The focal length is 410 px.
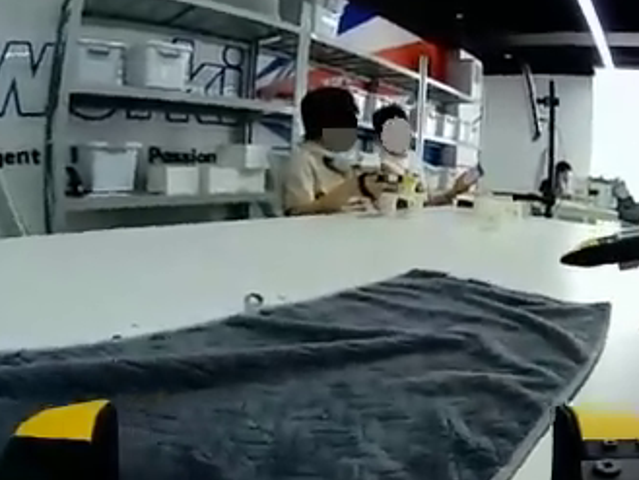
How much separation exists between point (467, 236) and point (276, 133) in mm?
2793

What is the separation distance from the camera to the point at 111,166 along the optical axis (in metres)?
2.166

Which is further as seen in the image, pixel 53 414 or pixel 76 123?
pixel 76 123

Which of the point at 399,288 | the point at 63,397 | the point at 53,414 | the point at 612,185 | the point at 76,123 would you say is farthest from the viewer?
the point at 612,185

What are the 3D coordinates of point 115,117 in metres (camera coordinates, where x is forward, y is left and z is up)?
(2.602, 1.484, 0.856)

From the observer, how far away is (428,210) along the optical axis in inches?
68.62

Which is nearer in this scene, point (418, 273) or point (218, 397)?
point (218, 397)

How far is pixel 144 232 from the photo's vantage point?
92.0cm

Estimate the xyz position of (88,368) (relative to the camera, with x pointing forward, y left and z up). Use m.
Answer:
(0.278, 0.185, -0.102)

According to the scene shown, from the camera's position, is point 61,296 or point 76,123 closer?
point 61,296

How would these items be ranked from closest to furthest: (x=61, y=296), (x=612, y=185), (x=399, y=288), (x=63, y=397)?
1. (x=63, y=397)
2. (x=61, y=296)
3. (x=399, y=288)
4. (x=612, y=185)

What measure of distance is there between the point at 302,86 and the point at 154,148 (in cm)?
120.4

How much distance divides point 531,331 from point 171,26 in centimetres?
313.2

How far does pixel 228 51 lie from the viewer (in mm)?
3219

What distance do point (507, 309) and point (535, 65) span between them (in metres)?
5.807

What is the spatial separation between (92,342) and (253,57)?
3511 mm

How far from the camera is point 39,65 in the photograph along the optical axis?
207.1 centimetres

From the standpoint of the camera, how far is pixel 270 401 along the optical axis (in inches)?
11.06

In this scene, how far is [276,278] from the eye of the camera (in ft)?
2.029

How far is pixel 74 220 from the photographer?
2.218 meters

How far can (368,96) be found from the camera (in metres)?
4.014

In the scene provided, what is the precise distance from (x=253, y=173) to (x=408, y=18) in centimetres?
307.8

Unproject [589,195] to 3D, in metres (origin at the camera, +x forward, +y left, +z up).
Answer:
(3.111, -2.427, 0.386)
